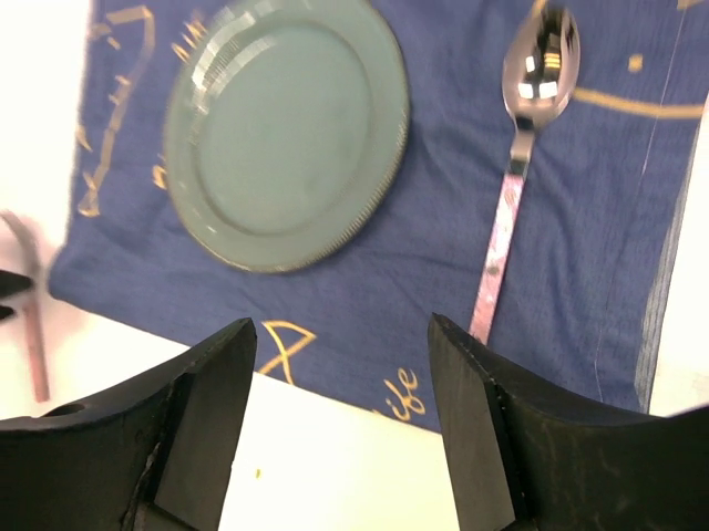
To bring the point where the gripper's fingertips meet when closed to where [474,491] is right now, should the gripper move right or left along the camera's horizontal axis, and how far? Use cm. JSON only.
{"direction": "right", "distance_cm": 3.0}

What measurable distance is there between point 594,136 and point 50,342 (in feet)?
1.786

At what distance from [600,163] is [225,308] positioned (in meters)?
0.290

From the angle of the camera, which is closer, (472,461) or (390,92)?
(472,461)

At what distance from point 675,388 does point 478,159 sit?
0.168m

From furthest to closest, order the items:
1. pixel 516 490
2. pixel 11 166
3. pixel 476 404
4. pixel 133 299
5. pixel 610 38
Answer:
1. pixel 11 166
2. pixel 133 299
3. pixel 610 38
4. pixel 476 404
5. pixel 516 490

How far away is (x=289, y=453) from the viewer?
13.41 inches

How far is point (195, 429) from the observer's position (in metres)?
0.093

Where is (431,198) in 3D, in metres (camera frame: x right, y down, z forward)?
(0.049, -0.046, 0.284)

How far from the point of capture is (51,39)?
0.476m

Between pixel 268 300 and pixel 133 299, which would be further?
pixel 133 299

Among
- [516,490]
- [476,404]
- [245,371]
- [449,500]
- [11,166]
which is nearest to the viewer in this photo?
[516,490]

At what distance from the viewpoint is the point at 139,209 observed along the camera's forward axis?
40.2 centimetres

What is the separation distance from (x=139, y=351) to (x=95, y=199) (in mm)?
157

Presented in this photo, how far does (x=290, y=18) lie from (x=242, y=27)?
0.045m

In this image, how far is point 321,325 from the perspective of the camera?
0.325 metres

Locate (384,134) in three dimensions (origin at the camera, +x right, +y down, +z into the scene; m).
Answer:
(0.019, -0.089, 0.289)

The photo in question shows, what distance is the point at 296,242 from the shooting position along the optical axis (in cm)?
32.1

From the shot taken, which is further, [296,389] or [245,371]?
[296,389]

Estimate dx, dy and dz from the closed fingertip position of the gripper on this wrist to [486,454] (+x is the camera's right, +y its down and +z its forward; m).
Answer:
(0.030, 0.016, -0.066)

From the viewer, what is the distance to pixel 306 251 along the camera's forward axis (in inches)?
12.39

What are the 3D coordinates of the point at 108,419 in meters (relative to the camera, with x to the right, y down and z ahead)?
(-0.037, 0.023, 0.065)

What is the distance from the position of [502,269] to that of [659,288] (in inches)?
3.25

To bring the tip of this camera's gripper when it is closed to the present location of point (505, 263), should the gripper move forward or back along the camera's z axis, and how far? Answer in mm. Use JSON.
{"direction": "forward", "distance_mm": 115}

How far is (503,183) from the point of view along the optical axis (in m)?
0.264

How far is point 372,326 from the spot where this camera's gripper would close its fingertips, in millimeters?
160

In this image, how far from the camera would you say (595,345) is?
243 millimetres
